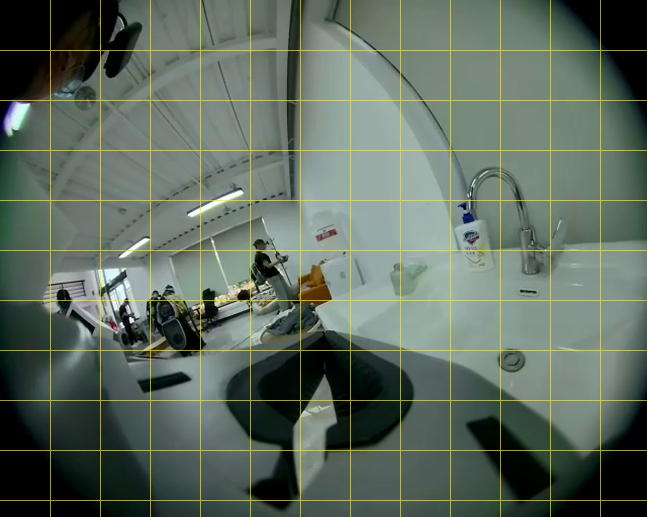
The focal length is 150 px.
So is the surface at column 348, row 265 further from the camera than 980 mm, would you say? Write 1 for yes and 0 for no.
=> 1
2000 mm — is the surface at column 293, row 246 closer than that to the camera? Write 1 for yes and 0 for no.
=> 0
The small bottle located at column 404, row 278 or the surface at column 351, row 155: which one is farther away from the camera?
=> the surface at column 351, row 155
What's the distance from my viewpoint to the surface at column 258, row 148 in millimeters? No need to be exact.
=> approximately 2103 mm
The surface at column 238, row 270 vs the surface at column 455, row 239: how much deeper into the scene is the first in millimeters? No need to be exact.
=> approximately 3403 mm
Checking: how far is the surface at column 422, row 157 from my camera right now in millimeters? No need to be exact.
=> approximately 441 mm
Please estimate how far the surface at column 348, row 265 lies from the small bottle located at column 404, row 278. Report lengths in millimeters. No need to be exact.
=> approximately 952 mm
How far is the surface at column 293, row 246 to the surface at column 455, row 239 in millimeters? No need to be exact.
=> approximately 3828 mm
